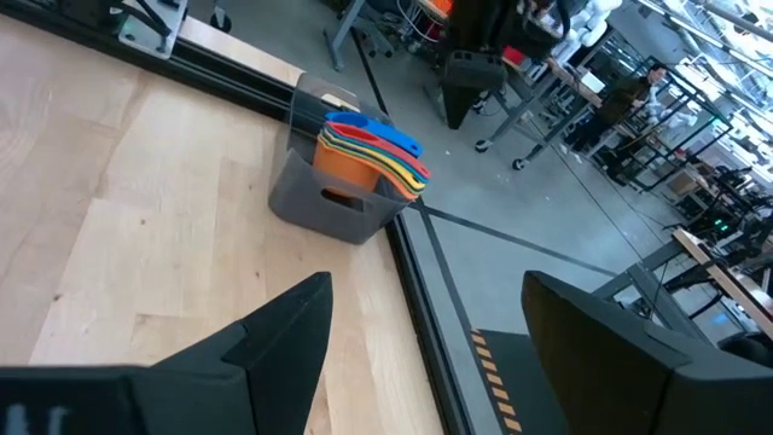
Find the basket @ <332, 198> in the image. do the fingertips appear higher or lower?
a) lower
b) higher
a)
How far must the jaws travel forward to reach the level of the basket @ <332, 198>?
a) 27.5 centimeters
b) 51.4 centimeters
a)
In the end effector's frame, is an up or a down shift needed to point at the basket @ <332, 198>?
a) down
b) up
a)
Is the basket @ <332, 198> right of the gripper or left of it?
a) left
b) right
a)
